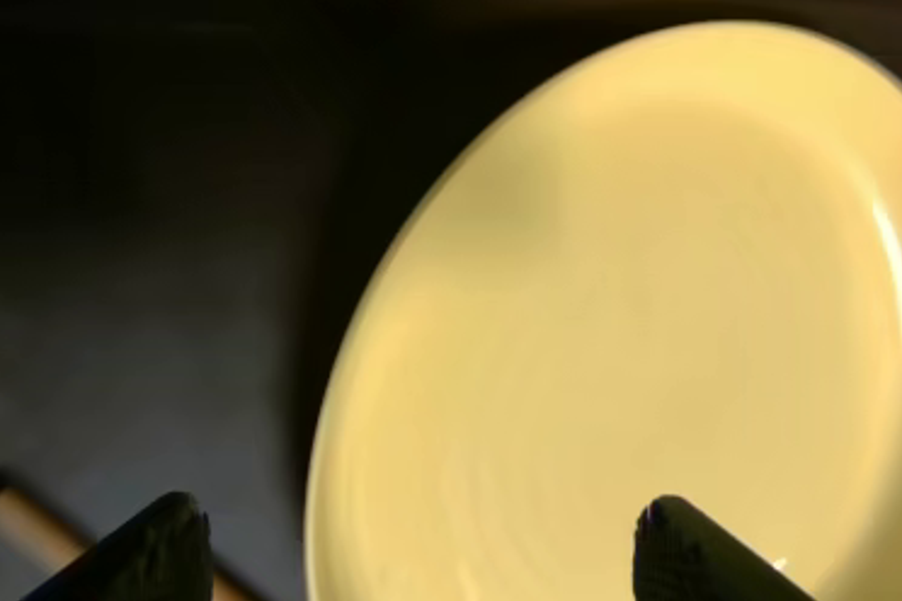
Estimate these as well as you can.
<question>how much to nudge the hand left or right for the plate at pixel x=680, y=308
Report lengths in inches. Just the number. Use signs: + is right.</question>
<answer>2.5</answer>
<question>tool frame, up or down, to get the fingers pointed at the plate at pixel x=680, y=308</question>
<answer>down</answer>
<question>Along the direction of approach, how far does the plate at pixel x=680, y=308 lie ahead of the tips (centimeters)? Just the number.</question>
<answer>9.4</answer>
